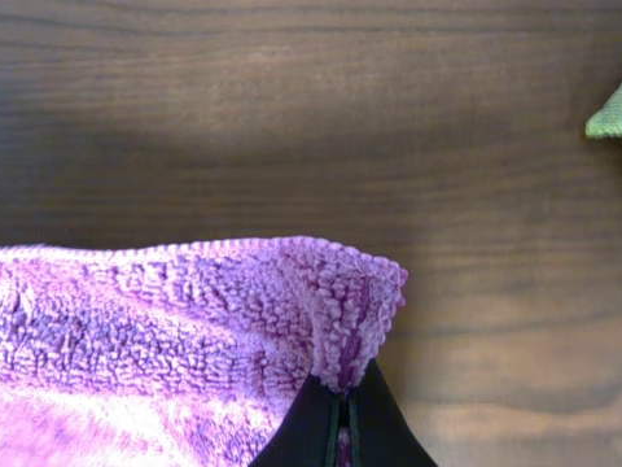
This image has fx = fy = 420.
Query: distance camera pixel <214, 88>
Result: roughly 215 millimeters
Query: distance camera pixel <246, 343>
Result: roughly 148 millimeters
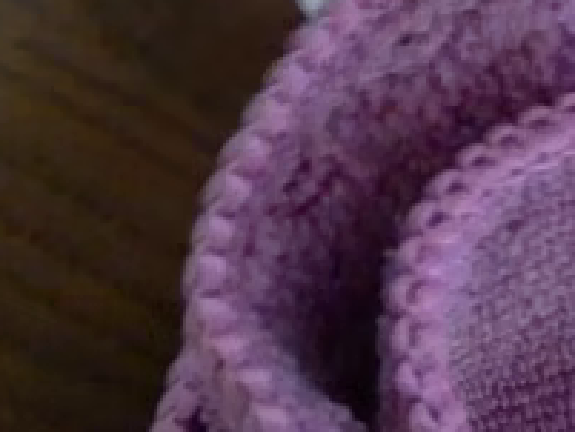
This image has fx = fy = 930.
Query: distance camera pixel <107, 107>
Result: roughly 80 millimeters
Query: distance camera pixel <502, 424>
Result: roughly 90 millimeters
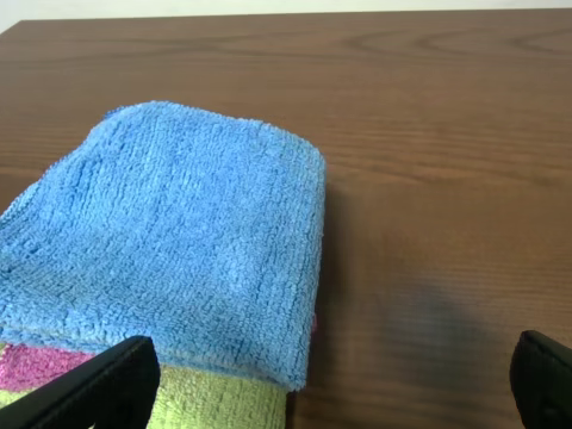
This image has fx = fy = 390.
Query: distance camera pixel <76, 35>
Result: roughly 590 millimeters
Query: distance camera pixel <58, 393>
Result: roughly 69 millimeters
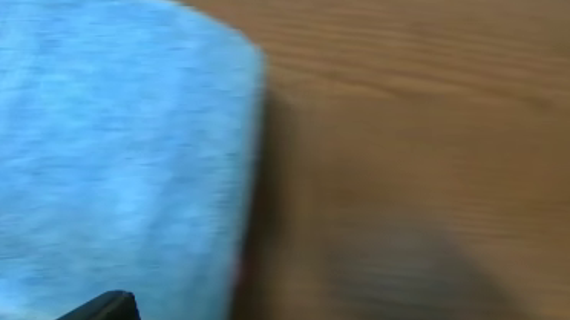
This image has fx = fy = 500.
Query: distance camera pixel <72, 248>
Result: roughly 153 millimeters
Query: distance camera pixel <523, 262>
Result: roughly 232 millimeters
